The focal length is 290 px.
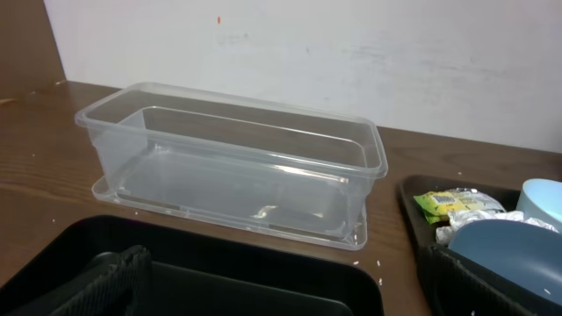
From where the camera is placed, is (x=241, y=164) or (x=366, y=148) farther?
(x=366, y=148)

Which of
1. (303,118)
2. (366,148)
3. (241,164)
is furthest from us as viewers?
(303,118)

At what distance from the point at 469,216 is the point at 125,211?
0.404 meters

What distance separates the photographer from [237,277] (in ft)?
0.866

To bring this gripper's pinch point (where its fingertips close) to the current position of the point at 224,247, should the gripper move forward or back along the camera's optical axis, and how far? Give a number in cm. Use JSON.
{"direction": "forward", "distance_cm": 15.7}

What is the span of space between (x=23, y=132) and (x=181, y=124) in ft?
0.888

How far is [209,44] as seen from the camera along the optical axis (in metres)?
0.561

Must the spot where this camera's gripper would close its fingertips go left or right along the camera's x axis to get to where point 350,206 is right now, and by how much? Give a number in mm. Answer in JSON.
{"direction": "right", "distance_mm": 72}

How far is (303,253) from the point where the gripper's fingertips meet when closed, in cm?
21.9

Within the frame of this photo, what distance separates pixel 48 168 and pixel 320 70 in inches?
18.49

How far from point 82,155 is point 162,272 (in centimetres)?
25.8

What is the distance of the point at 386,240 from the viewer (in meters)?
0.332

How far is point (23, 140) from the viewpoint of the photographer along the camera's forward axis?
1.402 feet

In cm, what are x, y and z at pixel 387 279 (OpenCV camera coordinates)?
(10.6, 12.2, 28.7)

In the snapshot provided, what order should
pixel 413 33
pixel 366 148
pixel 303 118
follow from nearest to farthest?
pixel 366 148 < pixel 303 118 < pixel 413 33

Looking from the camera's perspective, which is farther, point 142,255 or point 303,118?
point 303,118

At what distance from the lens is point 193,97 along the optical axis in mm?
384

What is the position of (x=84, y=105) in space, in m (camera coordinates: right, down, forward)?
(-0.384, -0.103, 0.546)

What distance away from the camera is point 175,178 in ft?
1.037

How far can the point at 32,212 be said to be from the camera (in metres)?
0.312

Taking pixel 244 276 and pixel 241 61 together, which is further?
pixel 241 61

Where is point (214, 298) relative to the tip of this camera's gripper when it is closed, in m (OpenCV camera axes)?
(-0.059, 0.089, 0.152)

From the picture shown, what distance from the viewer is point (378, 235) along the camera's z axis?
0.338 metres

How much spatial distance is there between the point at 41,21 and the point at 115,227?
55.5 centimetres

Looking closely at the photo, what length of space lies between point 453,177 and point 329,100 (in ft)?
0.885

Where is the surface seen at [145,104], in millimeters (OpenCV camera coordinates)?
(-187, -73, 384)

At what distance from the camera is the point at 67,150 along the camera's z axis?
41.8cm
